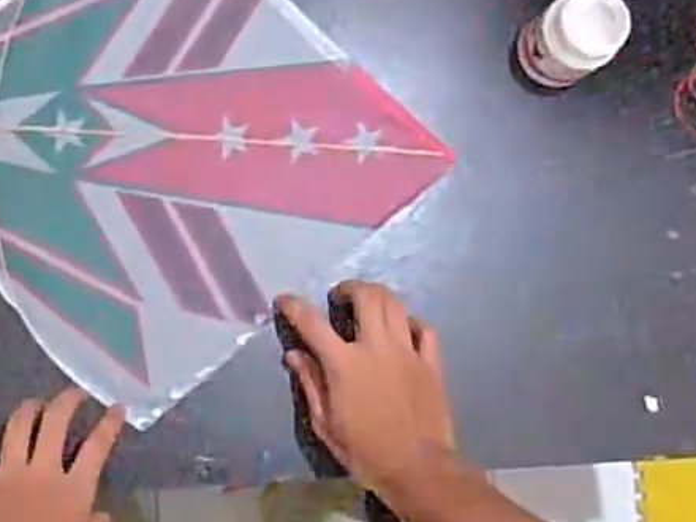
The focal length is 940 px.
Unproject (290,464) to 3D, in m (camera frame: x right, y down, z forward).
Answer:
(-0.045, 0.147, 0.710)

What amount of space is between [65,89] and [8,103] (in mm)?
45

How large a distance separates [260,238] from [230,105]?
0.107 meters

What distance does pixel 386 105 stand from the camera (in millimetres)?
750

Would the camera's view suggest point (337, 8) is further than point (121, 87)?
Yes

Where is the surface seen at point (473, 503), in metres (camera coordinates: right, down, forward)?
(0.072, 0.143, 0.605)

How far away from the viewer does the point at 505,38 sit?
784 millimetres

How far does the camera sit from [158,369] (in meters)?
0.706

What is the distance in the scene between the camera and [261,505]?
0.701 metres

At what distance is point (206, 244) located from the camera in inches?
28.51

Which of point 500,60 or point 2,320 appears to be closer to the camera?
point 2,320

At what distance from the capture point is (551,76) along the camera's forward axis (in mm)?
764

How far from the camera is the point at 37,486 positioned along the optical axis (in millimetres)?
607

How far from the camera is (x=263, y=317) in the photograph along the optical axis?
2.368 feet

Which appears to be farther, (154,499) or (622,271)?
(622,271)

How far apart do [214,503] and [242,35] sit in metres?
0.355

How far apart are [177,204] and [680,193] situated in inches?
15.70

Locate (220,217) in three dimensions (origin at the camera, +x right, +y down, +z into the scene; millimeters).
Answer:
(-99, -34, 727)

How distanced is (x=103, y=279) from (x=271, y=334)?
0.134m

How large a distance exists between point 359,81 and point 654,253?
271 mm

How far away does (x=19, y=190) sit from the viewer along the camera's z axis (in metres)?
0.690
